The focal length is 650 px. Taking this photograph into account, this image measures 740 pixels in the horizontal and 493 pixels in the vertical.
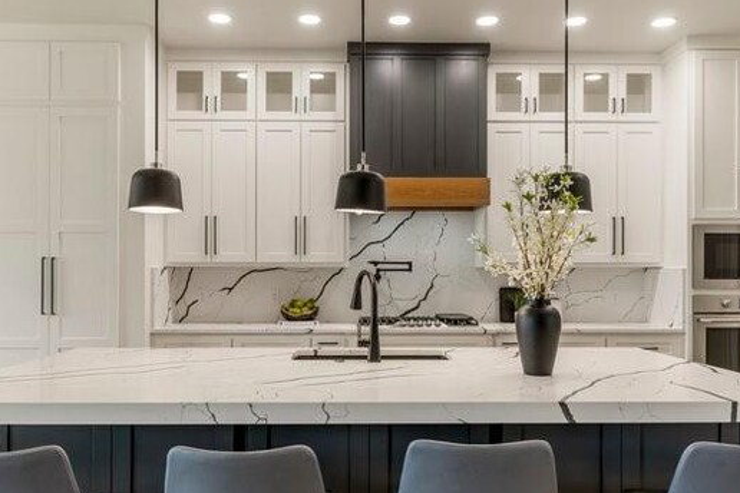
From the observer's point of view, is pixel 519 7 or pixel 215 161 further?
pixel 215 161

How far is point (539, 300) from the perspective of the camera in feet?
7.62

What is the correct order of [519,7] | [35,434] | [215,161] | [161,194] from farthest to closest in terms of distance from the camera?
[215,161] > [519,7] > [161,194] > [35,434]

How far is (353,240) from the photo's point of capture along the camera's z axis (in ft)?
15.7

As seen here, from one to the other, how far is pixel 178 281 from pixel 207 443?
2726 millimetres

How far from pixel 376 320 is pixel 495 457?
0.98 meters

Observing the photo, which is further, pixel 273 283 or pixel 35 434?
pixel 273 283

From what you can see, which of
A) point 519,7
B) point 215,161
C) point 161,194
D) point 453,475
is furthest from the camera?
point 215,161

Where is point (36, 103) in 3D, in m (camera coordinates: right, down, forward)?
(-2.05, -0.88, 4.00)

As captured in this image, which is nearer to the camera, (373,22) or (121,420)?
(121,420)

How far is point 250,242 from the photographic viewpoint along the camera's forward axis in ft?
14.7

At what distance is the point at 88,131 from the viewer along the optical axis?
4024 millimetres

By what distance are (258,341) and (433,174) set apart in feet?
5.23

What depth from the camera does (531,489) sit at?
170 cm

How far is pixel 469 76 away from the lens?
4.39 metres

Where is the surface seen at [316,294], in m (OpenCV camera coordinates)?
(-0.39, 0.35, 4.80)

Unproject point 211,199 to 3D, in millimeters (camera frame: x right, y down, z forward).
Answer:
(-1083, -319, 4463)

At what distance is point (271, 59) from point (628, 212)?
268 centimetres

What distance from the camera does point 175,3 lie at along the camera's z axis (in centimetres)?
368

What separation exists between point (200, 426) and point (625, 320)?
3606 mm

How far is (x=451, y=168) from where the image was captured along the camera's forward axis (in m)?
4.37

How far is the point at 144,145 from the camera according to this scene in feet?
13.3

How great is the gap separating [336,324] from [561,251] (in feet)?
8.33
